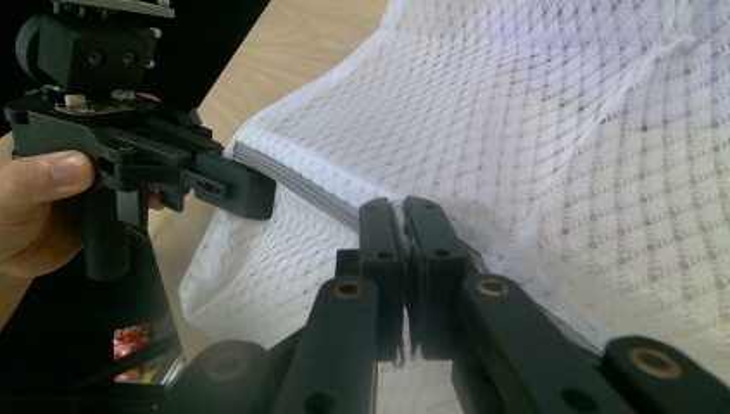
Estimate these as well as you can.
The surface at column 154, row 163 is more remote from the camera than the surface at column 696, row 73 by 5.5 cm.
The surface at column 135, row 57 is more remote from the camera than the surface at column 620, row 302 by 9.7 cm.
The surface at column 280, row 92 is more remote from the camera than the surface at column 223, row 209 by 13.8 cm.
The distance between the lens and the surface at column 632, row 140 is 11.9 cm.
